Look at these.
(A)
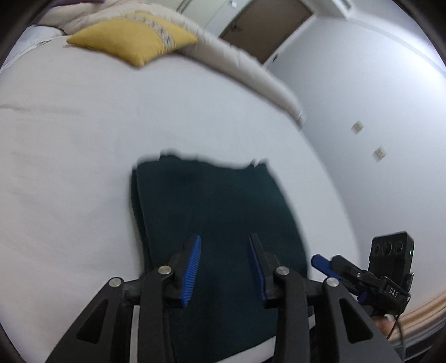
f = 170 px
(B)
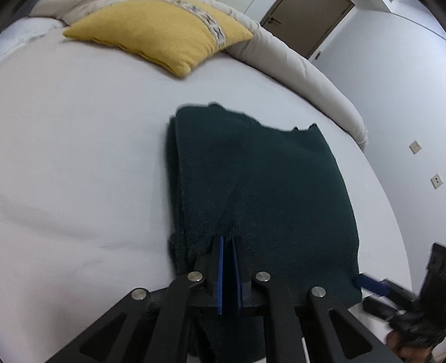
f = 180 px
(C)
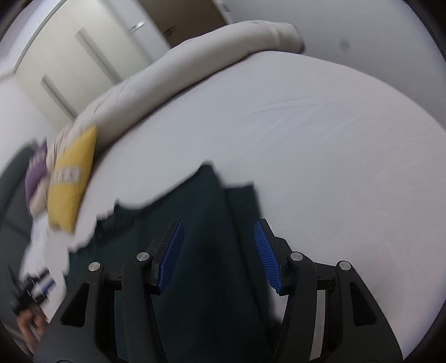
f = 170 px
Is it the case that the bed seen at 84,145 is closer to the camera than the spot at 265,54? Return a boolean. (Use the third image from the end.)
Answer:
True
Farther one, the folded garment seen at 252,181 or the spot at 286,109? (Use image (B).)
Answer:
The spot at 286,109.
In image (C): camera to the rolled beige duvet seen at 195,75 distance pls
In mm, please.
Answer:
491 mm.
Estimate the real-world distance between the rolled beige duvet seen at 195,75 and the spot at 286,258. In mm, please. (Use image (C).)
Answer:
586 mm.
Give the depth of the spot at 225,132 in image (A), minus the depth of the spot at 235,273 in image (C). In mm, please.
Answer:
260 mm.
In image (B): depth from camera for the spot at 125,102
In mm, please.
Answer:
191 mm.
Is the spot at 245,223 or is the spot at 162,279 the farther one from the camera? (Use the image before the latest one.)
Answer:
The spot at 245,223.
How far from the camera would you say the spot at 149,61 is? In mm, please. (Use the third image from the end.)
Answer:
428 mm.
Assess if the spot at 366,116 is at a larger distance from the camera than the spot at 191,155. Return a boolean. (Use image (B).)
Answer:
True
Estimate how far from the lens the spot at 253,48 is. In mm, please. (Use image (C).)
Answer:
436 mm.
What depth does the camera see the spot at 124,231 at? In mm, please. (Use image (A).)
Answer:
162 mm.
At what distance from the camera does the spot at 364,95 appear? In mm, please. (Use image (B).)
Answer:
1306 mm.
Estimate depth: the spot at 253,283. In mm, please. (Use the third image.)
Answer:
140 mm.
